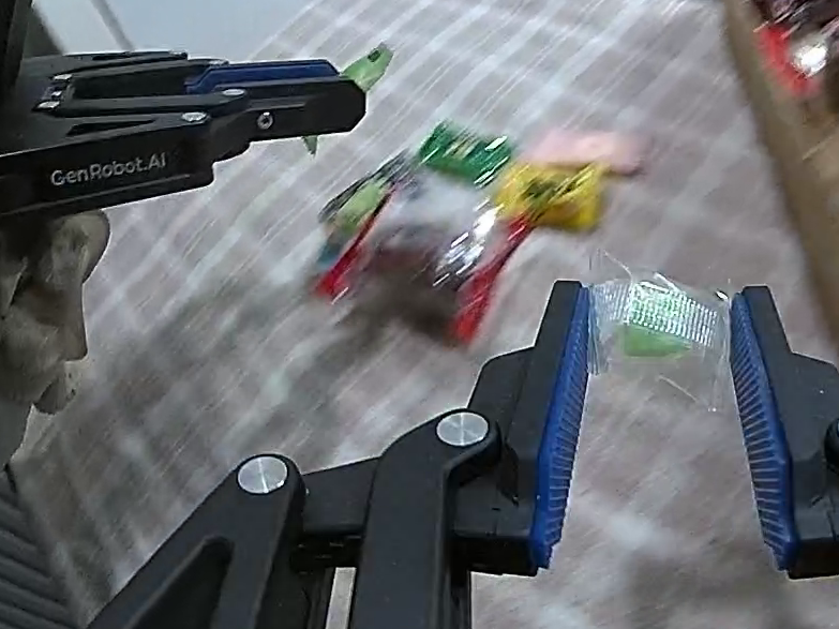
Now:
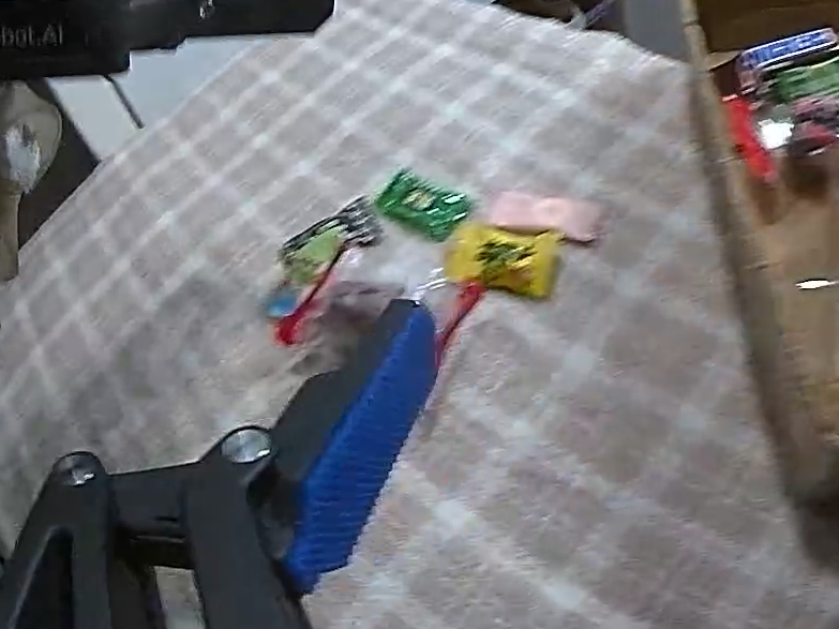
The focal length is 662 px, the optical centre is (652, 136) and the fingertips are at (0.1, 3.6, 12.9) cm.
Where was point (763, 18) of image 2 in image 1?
out of view
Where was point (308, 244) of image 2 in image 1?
[349, 202]
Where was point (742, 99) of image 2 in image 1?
[776, 26]
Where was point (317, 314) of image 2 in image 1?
[362, 263]
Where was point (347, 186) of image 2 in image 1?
[387, 145]
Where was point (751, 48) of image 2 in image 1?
out of view
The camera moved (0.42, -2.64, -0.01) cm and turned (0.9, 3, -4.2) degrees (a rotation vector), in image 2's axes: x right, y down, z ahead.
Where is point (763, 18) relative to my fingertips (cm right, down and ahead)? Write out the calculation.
Same point in image 1: out of view, so can't triangulate
Depth by eye ≈ 35.8 cm
Right of the camera ≈ 6.1 cm
Down from the camera ≈ -6.5 cm
Offset = (right, down, depth) − fingertips = (6.1, -6.5, 35.8) − (0.1, 3.6, 12.9) = (6.0, -10.1, 22.9) cm
Between the fingers? no
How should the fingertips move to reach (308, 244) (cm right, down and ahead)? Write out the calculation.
Same point in image 1: (349, 202)
Lens distortion: too large to triangulate
Depth by eye ≈ 26.9 cm
Right of the camera ≈ -15.7 cm
Down from the camera ≈ 4.9 cm
Offset = (right, down, depth) − fingertips = (-15.7, 4.9, 26.9) − (0.1, 3.6, 12.9) = (-15.8, 1.3, 14.0) cm
Between the fingers? no
